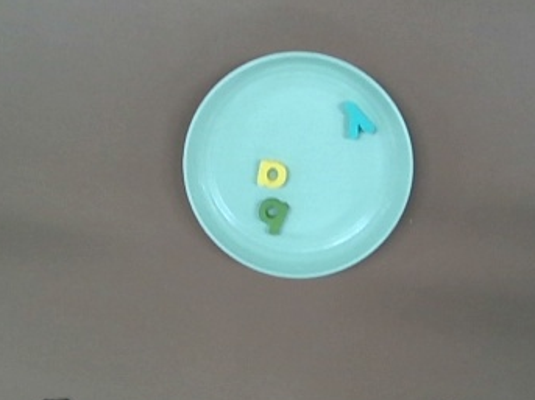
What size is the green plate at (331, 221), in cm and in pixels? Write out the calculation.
Real span: about 20.1 cm
Edge pixels: (183, 164), (414, 164)
Span in pixels = 414 - 183 = 231 px
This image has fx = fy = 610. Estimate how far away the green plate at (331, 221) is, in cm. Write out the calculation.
Depth = focal length * real span / span in pixels = 610 * 20.1 / 231 = 53.1 cm
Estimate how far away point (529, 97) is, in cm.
52.1
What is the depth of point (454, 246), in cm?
55.8
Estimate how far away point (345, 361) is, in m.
0.594
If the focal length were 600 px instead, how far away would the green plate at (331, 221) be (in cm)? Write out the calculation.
Depth = focal length * real span / span in pixels = 600 * 20.1 / 231 = 52.2 cm
